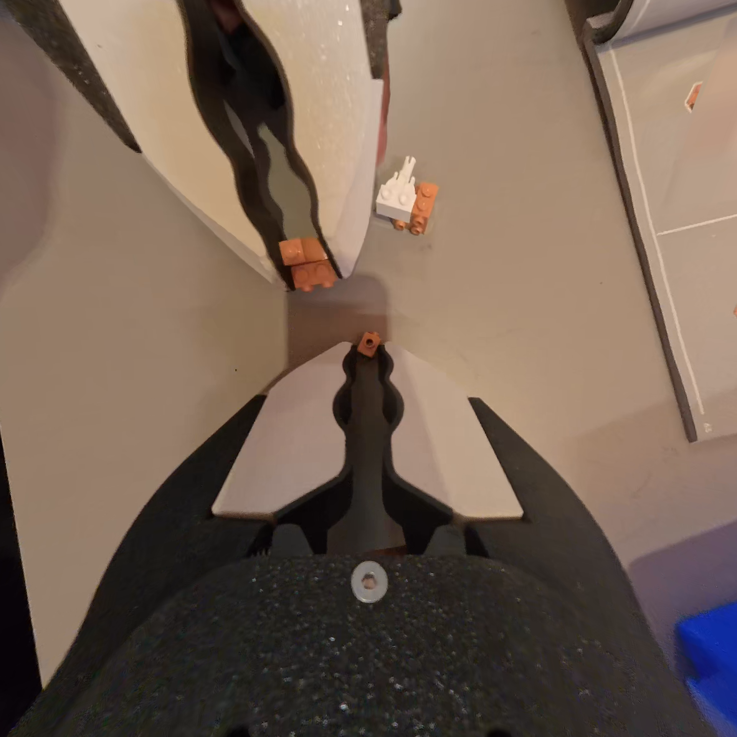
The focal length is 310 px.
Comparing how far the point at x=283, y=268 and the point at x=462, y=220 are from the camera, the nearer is the point at x=283, y=268.
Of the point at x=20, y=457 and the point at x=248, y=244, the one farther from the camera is the point at x=20, y=457.
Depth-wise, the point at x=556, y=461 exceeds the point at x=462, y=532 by 0.081 m.
